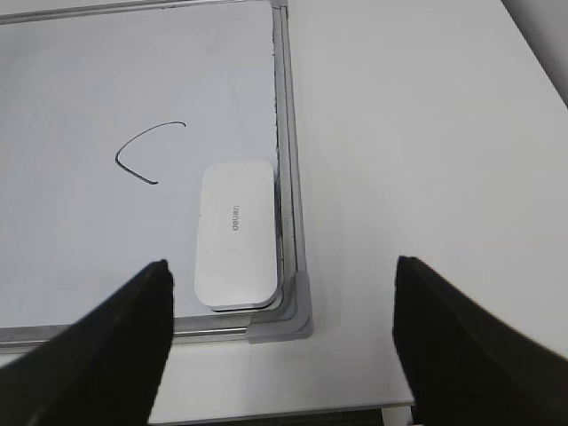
1. Let me know the depth of the spot at pixel <298, 12>. Measure in centimeters. Format: JSON
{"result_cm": 55.2}
2. The spot at pixel <71, 339> is how far from the camera? Measure in centimeters. Format: JSON
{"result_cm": 8.0}
3. What is the depth value of the spot at pixel <477, 232>? Measure in centimeters. Format: JSON
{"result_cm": 35.7}
4. I want to know how far the spot at pixel <298, 12> is from the spot at pixel <476, 60>. Measure in centimeters. Format: JSON
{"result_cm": 22.2}
5. Please report the distance between the lens and the spot at pixel <377, 264>. Measure in centimeters. Format: JSON
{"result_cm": 34.8}
6. Need depth of the spot at pixel <391, 230> from the camera. Measure in centimeters. Format: JSON
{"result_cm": 36.4}
7. Looking at this photo, what's the depth of the spot at pixel <476, 60>? Measure in centimeters. Format: JSON
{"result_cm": 47.7}
